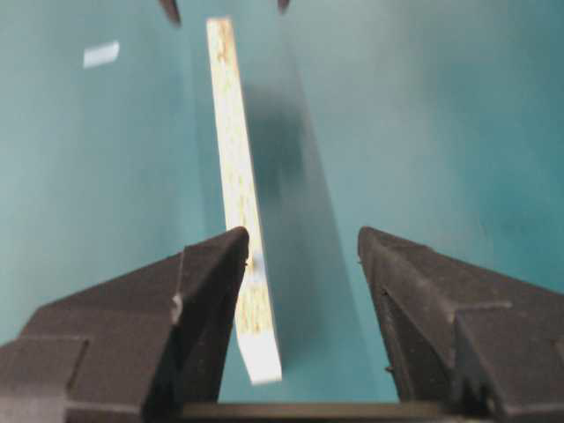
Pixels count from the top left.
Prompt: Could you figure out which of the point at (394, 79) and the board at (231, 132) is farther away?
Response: The point at (394, 79)

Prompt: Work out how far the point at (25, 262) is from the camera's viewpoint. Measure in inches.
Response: 12.9in

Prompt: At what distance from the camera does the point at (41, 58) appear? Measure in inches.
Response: 16.9in

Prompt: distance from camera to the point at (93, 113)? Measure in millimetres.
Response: 392mm

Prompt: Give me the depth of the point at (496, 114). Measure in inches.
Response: 14.2in

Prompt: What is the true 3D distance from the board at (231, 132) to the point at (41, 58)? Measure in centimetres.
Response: 22.1cm

